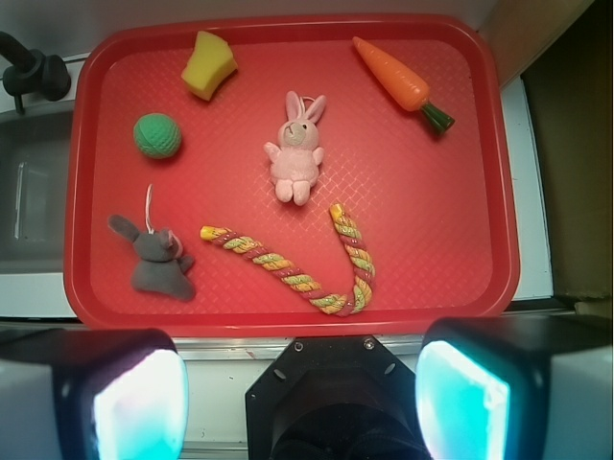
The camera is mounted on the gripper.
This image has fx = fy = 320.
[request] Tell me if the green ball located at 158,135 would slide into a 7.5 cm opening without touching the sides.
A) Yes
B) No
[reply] A)
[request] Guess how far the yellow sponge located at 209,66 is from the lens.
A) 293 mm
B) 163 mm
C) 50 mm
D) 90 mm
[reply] A)
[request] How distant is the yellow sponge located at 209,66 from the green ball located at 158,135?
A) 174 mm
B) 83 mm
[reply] B)
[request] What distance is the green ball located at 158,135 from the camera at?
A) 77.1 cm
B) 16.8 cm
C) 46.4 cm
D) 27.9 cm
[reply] D)
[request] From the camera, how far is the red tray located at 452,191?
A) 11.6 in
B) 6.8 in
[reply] A)
